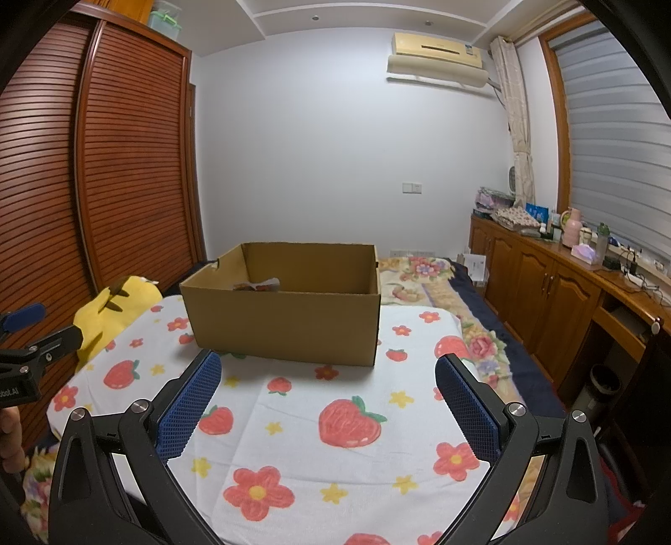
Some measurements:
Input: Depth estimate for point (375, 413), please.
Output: 0.9 feet.
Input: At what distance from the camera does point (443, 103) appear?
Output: 5.5 feet.
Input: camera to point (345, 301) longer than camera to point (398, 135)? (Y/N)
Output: N.
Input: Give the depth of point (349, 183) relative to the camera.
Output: 6.8 feet.
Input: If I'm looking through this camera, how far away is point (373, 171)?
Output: 6.6 feet.
